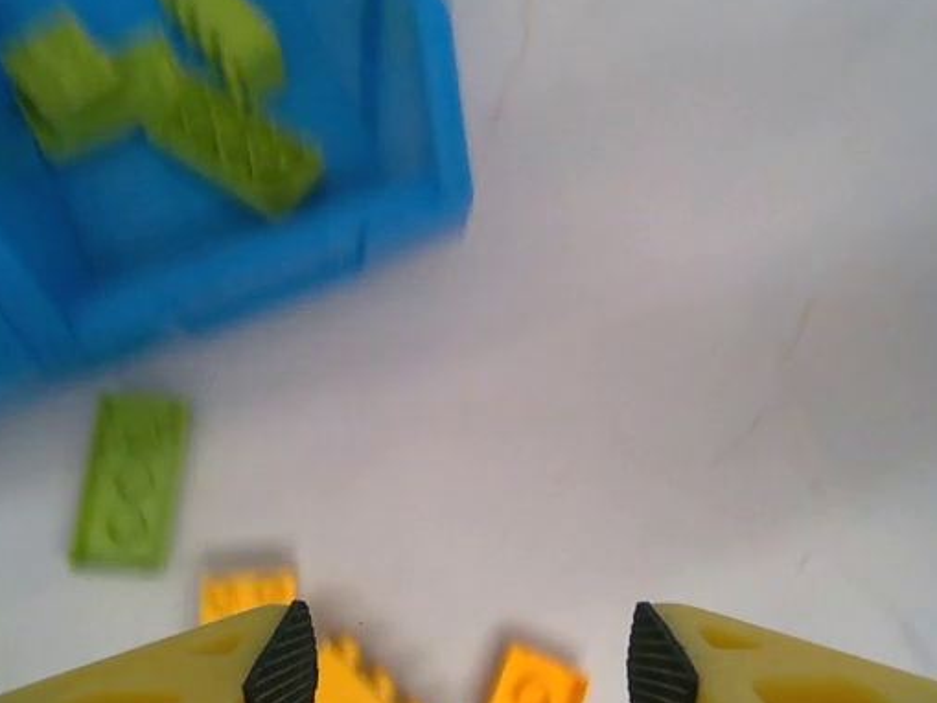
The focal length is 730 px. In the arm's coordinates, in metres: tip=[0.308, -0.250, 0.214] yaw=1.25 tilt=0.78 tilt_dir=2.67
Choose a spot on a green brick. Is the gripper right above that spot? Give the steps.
Green brick: pixel (140, 431)
Going straight down, the gripper lands at: (398, 622)
Error right in the picture: about -0.096 m
Error up in the picture: about 0.068 m
Picture right, in the arm's axes = (cos(yaw), sin(yaw)) = (cos(1.25), sin(1.25)) = (0.315, 0.949)
Picture up, in the arm's axes = (-sin(yaw), cos(yaw)) = (-0.949, 0.315)
Move = error right * picture right + error up * picture up = -0.096 * (0.315, 0.949) + 0.068 * (-0.949, 0.315) = (-0.095, -0.070) m
Target = tip + move = (0.308, -0.250) + (-0.095, -0.070) = (0.213, -0.320) m
Distance to move = sqrt((-0.095)^2 + (-0.070)^2) = 0.118 m
Lined up (within 0.02 m)? 0.118 >= 0.02, so no
